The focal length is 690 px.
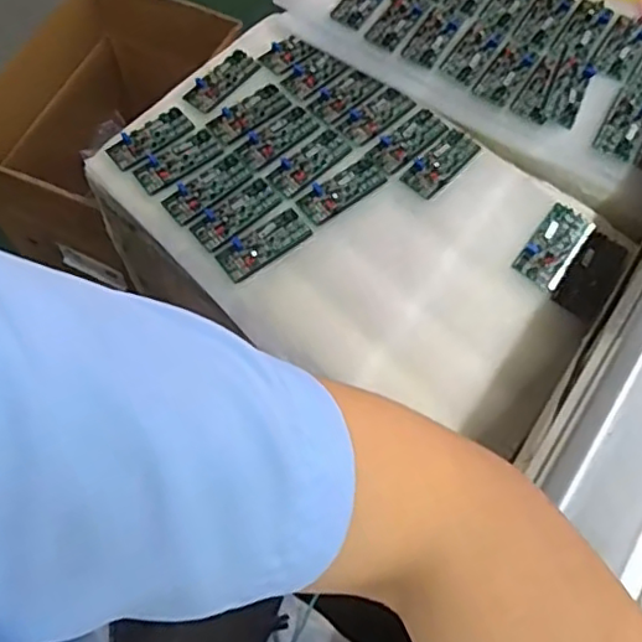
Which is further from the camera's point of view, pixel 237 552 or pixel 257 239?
pixel 257 239

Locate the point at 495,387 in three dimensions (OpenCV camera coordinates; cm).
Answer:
(13.6, 4.6, 57.2)

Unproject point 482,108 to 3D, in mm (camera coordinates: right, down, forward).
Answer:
(156, -210, 656)

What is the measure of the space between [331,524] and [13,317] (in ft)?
0.358

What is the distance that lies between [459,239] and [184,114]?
0.291 m

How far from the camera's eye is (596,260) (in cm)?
60.9

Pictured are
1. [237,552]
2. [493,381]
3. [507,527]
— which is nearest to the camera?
[237,552]

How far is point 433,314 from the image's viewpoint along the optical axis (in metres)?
0.596

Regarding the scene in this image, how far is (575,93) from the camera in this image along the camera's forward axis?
648mm

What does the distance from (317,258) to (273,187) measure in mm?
82

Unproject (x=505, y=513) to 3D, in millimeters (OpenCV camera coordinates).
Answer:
(59, 60, 243)

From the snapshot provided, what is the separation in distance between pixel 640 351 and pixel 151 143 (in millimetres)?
463

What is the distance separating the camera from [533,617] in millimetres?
231

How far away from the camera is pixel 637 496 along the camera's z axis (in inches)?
12.23

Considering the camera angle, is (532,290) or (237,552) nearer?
(237,552)

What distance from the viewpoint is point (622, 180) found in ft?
2.079

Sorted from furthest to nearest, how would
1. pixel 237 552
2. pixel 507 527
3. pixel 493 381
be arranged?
pixel 493 381
pixel 507 527
pixel 237 552

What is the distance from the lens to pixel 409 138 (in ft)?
2.133

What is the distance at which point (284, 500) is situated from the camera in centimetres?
19.7

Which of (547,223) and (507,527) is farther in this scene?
(547,223)

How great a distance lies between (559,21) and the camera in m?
0.691

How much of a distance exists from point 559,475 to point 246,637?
0.744ft

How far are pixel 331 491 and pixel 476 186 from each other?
48.2cm
